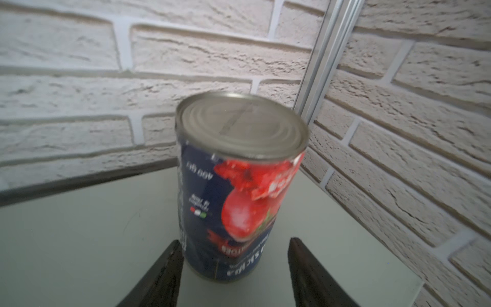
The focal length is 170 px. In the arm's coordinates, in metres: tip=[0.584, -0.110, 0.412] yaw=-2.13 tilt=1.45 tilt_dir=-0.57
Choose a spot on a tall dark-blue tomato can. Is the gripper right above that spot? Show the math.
Tall dark-blue tomato can: at (233, 191)
Spot straight below the gripper: (233, 247)
Error right in the image ≈ -0.004 m
Error up in the image ≈ 0.003 m
Image right, in the arm's axes = (cos(yaw), sin(yaw)) = (cos(-2.13), sin(-2.13)) = (-0.531, -0.848)
Image up, in the arm's axes = (-sin(yaw), cos(yaw)) = (0.848, -0.531)
Move = error right · image right + error up · image up = -0.004 · (-0.531, -0.848) + 0.003 · (0.848, -0.531) = (0.005, 0.002) m
Target = tip + move = (0.584, -0.110) + (0.005, 0.002) = (0.589, -0.108) m
Length of the move = √(0.005² + 0.002²) = 0.005 m
Lined up (within 0.02 m)? 0.005 < 0.02, so yes
